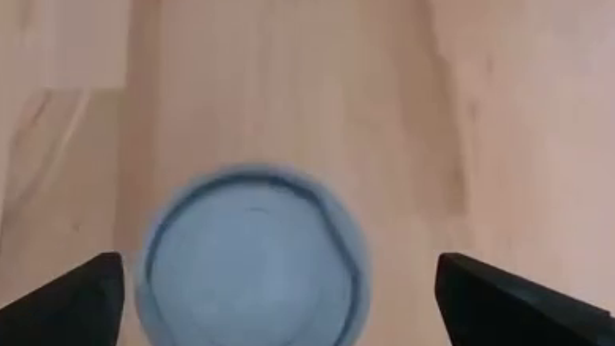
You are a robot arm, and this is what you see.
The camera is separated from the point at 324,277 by 14.1 centimetres.
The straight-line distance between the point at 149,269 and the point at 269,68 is 11.7 centimetres.
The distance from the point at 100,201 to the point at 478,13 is 18.6 centimetres.
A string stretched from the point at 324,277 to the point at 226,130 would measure 9.3 centimetres.
